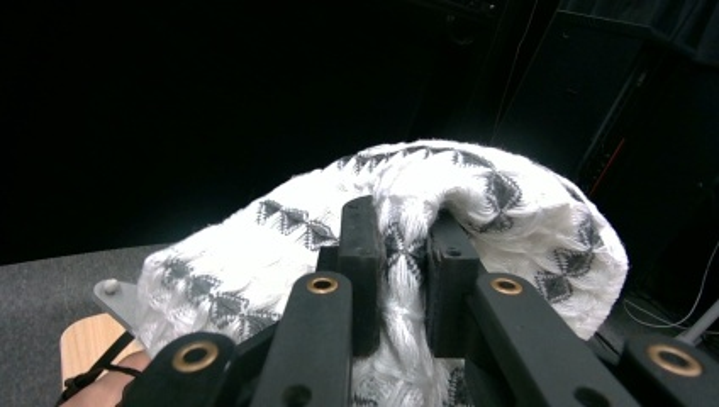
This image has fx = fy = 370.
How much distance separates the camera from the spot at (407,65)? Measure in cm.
~148 cm
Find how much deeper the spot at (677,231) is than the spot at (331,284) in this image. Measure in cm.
~150 cm
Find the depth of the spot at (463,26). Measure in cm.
~152 cm
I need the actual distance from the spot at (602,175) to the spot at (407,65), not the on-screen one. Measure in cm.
~136 cm
